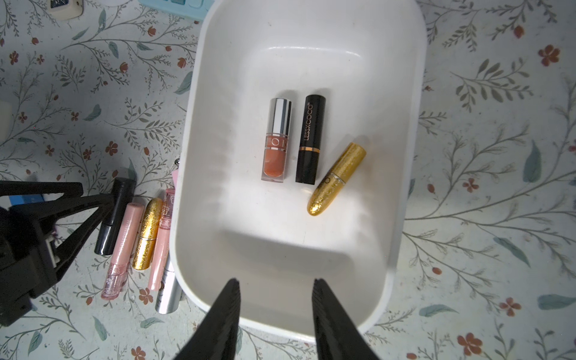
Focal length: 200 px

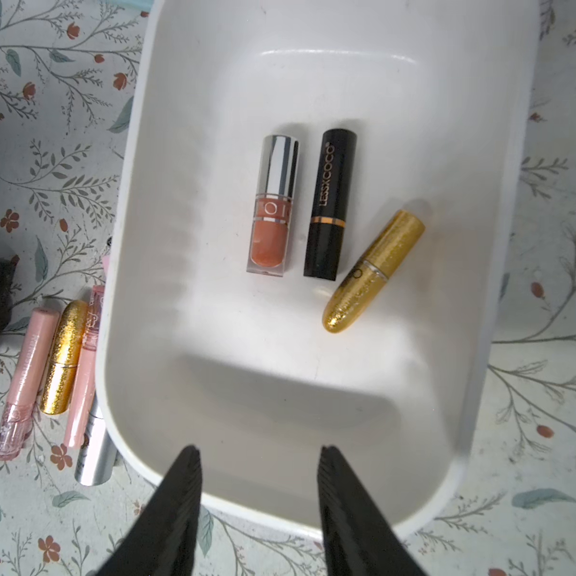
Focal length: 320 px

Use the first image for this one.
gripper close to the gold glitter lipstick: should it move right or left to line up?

left

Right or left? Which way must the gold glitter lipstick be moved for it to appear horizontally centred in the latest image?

left

